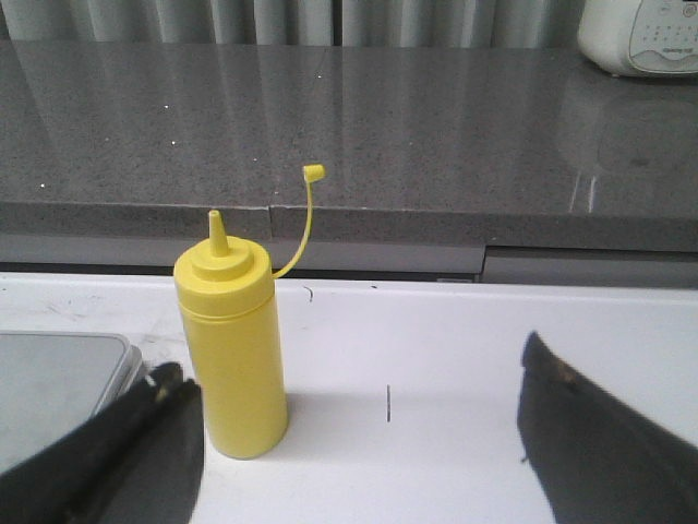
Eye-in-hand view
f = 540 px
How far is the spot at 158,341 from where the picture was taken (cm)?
51.2

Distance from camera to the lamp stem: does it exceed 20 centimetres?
Not in frame

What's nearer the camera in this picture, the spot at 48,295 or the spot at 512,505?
spot at 512,505

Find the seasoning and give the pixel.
231,349

